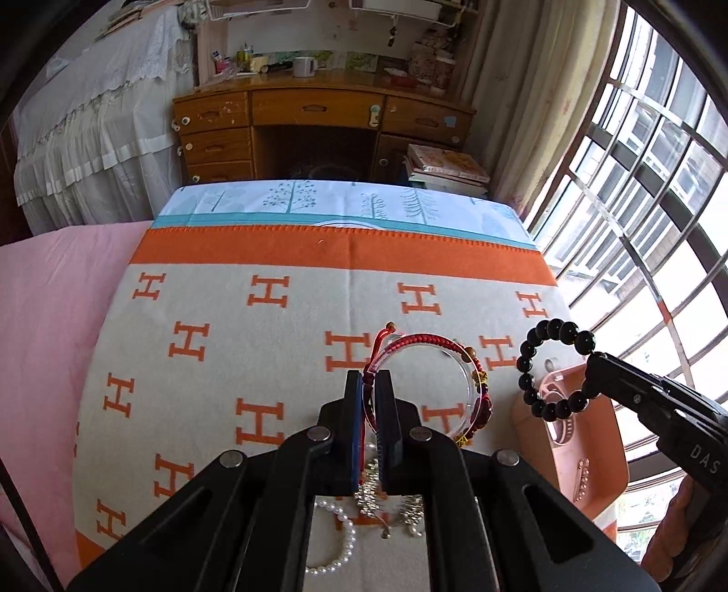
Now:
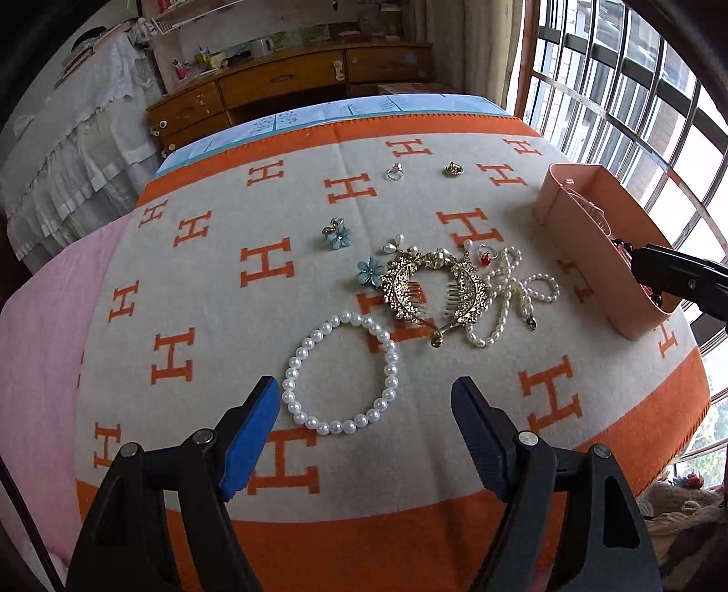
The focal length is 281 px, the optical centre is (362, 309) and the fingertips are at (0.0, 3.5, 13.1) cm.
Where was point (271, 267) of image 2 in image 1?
[264, 433]
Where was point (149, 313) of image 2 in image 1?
[147, 426]
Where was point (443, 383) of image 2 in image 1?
[383, 559]
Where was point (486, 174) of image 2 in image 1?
[484, 352]
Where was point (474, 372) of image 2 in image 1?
[407, 552]
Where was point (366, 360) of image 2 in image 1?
[331, 534]
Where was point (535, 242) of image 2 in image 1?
[500, 446]
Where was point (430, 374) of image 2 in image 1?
[375, 551]
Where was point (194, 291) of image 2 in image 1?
[192, 427]
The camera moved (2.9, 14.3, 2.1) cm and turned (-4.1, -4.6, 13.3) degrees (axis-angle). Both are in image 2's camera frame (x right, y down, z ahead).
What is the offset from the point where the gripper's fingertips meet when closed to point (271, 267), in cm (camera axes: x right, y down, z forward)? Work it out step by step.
Match in image 1: (264, 433)
Lens distortion: too large to triangulate
Depth by eye ≈ 21.4 cm
Right of the camera ≈ -7.3 cm
Down from the camera ≈ -3.3 cm
Offset = (right, down, depth) − fingertips = (-7.3, -3.3, 21.4) − (0.0, 3.5, 13.1) = (-7.3, -6.8, 8.3) cm
Between the fingers? no
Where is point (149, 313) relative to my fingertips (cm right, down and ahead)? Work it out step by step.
Match in image 1: (147, 426)
Lens distortion: too large to triangulate
Depth by eye ≈ 20.3 cm
Right of the camera ≈ -19.6 cm
Down from the camera ≈ 0.4 cm
Offset = (right, down, depth) − fingertips = (-19.6, 0.4, 20.3) − (0.0, 3.5, 13.1) = (-19.6, -3.1, 7.2) cm
Between the fingers? no
